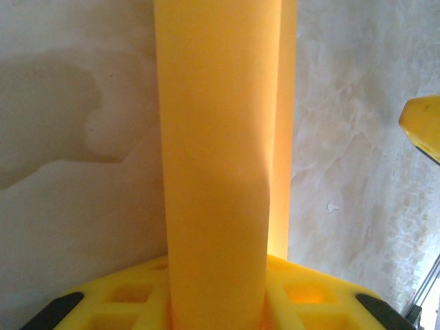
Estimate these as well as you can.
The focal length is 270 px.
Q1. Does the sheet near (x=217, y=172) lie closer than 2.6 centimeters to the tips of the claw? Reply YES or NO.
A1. NO

